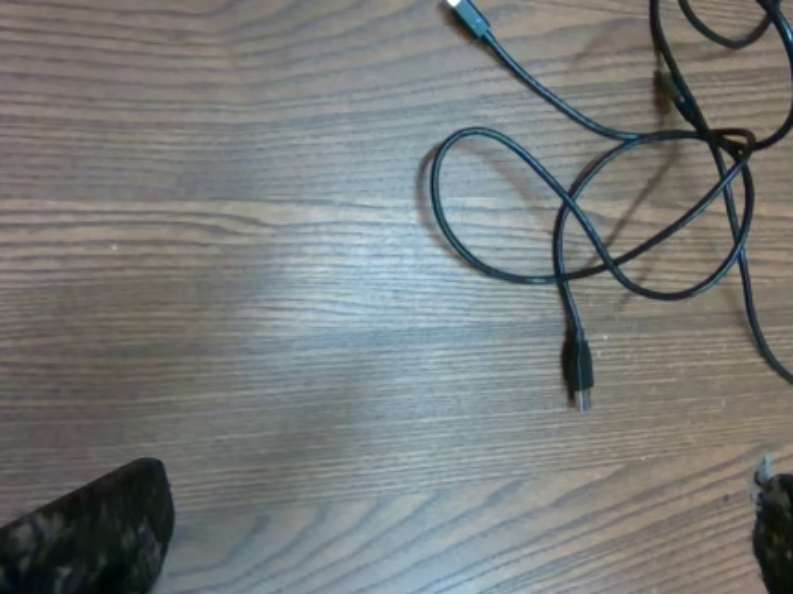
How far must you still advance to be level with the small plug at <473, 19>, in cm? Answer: 30.4 centimeters
